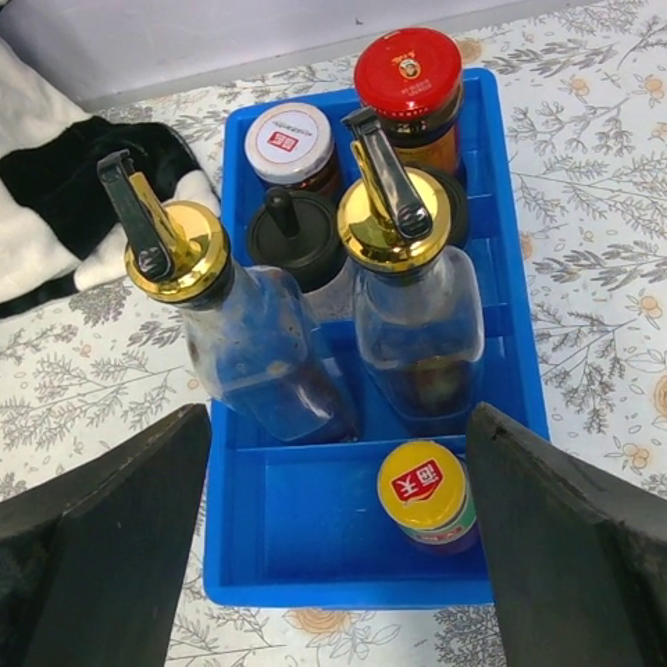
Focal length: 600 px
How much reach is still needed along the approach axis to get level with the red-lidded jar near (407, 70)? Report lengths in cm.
About 27.6 cm.
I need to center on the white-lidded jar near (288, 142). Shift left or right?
Left, as far as I can tell.
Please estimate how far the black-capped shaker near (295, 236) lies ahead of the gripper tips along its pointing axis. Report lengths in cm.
Still 20.1 cm.
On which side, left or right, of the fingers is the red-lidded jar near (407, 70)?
For the red-lidded jar near (407, 70), it's right.
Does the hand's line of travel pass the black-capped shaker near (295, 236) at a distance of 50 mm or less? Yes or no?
No
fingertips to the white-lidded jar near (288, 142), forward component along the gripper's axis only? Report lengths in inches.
Approximately 11.3 in.
